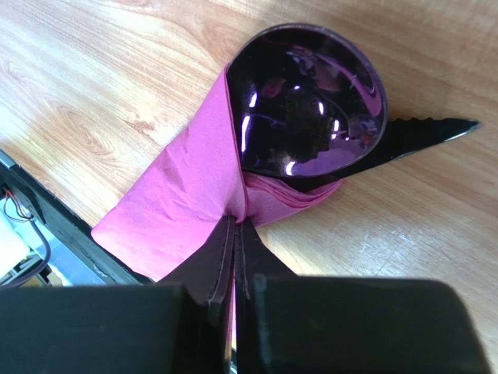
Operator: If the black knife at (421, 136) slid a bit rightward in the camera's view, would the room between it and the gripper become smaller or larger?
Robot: larger
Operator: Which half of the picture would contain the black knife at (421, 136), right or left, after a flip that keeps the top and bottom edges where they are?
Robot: left
